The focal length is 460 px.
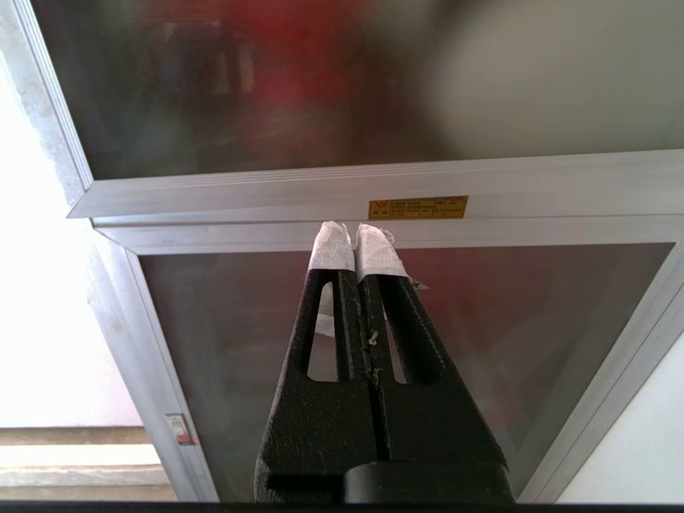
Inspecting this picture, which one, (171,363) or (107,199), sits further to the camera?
(171,363)

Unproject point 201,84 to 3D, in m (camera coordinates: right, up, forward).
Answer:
(-0.109, 0.134, 0.351)

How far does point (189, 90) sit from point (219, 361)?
0.337m

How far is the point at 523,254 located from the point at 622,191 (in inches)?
4.01

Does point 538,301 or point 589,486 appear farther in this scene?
point 589,486

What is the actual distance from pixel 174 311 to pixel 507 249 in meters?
0.361

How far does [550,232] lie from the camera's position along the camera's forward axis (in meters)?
0.459

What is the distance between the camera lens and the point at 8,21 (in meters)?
0.311

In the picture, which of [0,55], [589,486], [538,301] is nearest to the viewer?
[0,55]

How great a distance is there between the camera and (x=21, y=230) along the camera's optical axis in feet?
2.218

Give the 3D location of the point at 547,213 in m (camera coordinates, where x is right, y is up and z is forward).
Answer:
(0.191, 0.041, 0.443)

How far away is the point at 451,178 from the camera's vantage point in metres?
0.413

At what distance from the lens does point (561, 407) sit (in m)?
0.681

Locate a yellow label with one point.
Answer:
(417,207)

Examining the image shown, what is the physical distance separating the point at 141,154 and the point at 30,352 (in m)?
0.696

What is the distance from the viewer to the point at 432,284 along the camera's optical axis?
0.497 meters

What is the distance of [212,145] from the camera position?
0.384 m

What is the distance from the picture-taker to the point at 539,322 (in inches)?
21.64

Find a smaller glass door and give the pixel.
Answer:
(532, 321)
